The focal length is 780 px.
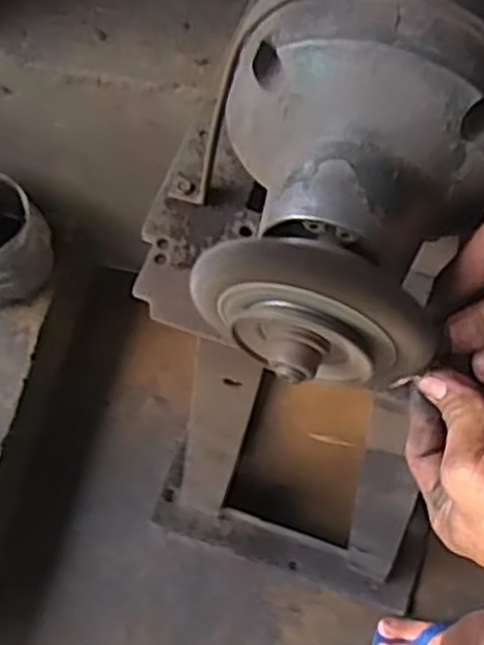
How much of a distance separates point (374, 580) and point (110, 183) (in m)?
0.729

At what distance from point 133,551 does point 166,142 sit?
2.164 feet

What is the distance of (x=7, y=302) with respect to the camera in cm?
128.3

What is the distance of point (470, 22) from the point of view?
0.361 m

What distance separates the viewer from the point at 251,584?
4.010ft

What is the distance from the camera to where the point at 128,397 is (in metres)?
1.381

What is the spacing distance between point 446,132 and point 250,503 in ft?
3.069

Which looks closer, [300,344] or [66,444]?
[300,344]

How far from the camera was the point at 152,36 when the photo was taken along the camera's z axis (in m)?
0.989

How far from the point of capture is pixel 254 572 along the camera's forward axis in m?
1.235

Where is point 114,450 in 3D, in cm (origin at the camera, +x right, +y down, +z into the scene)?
(-22.3, 22.4, 134.9)

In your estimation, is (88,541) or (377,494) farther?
(88,541)

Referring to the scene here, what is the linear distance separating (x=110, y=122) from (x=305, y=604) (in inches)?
30.59

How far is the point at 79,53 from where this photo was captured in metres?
0.979

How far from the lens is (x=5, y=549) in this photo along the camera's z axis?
122.4cm

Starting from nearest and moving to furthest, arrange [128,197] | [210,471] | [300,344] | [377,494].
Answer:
1. [300,344]
2. [377,494]
3. [210,471]
4. [128,197]

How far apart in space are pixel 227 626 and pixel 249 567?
10.0 cm

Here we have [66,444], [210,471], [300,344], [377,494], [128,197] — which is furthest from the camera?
[66,444]

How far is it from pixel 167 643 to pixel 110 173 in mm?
739

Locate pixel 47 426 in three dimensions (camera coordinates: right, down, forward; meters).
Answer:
(-0.335, 0.178, 1.326)

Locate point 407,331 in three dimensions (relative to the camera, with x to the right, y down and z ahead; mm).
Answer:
(74, 4, 351)

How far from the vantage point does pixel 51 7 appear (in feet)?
3.313

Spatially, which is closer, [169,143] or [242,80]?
[242,80]
